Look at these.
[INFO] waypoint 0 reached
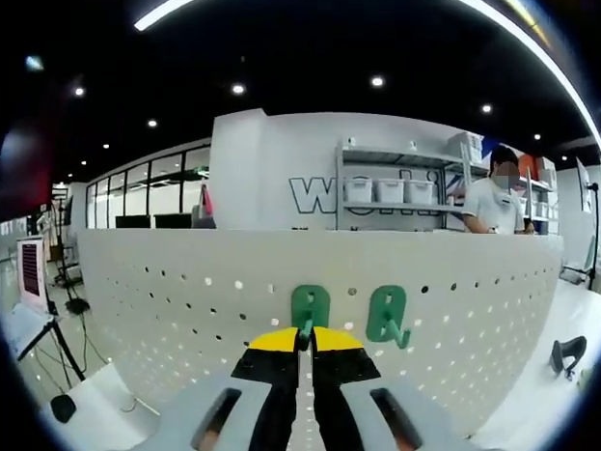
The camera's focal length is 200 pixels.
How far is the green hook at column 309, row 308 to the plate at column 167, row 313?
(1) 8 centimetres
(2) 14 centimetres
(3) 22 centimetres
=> (2)
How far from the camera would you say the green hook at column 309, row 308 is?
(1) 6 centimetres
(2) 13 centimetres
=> (2)
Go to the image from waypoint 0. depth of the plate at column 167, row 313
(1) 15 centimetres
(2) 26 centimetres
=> (1)
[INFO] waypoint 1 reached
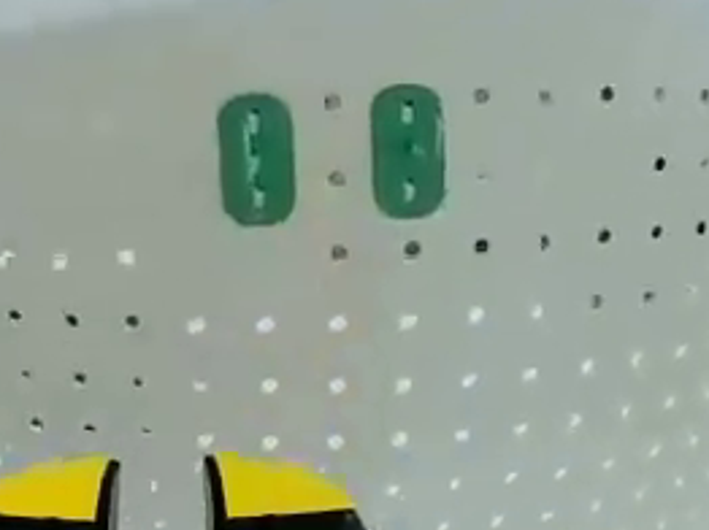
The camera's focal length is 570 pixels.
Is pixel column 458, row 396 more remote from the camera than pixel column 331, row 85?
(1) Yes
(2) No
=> (1)
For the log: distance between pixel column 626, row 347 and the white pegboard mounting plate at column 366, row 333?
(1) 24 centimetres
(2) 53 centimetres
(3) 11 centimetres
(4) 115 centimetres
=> (3)
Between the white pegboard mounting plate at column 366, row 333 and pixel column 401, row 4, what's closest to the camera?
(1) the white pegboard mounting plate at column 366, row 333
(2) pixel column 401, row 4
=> (2)
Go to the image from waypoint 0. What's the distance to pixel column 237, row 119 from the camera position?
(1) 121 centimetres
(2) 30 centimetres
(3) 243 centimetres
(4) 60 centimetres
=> (3)
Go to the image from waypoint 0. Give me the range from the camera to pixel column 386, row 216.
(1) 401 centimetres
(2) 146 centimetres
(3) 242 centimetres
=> (3)
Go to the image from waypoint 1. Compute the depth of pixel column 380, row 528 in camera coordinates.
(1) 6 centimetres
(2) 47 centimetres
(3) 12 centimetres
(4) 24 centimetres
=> (4)
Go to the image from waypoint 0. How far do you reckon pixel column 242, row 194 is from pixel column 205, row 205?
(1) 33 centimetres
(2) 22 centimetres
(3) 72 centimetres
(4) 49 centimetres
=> (4)
